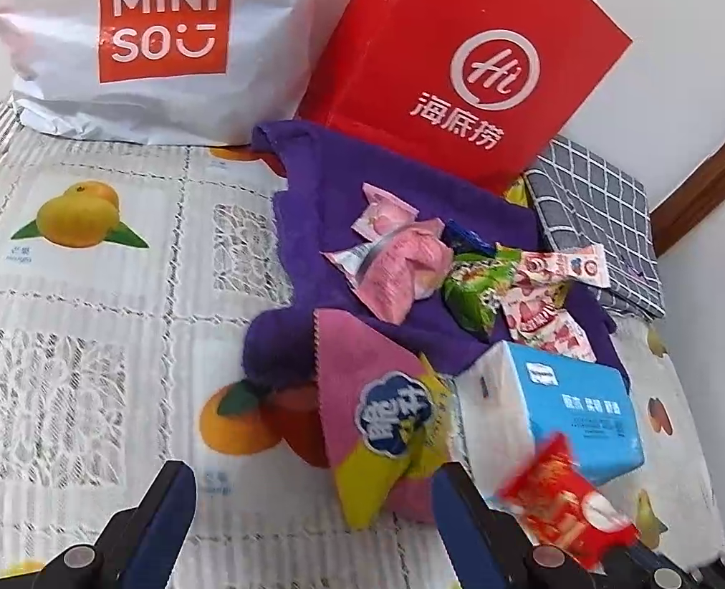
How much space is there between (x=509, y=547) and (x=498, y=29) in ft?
1.207

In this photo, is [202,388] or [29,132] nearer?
[202,388]

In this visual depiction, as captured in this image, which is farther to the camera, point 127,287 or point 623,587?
point 127,287

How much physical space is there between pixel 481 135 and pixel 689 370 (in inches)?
24.54

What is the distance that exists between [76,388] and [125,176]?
0.543 feet

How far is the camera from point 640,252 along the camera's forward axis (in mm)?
609

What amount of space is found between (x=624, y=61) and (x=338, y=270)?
0.502m

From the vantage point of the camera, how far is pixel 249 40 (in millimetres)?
255

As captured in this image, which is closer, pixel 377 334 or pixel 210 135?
pixel 377 334

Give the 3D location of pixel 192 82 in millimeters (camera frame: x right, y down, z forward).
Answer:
(-112, -152, 266)

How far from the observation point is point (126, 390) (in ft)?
0.622

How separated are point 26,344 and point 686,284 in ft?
3.081

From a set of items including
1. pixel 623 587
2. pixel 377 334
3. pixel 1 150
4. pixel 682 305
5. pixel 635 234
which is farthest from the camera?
pixel 682 305

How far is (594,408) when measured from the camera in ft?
0.884

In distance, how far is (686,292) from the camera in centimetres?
67.5

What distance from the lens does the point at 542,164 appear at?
0.505 metres

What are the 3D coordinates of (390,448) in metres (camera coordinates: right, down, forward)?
(0.013, 0.068, 0.188)

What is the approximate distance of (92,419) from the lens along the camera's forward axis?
17.2 centimetres

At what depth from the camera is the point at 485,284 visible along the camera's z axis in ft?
1.020

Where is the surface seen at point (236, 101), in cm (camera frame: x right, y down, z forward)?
(-8.9, -14.7, 29.7)

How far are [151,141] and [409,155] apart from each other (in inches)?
9.15

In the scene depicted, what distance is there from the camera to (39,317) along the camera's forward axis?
0.186 meters

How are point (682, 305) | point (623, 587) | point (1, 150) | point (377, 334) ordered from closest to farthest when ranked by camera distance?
1. point (623, 587)
2. point (377, 334)
3. point (1, 150)
4. point (682, 305)
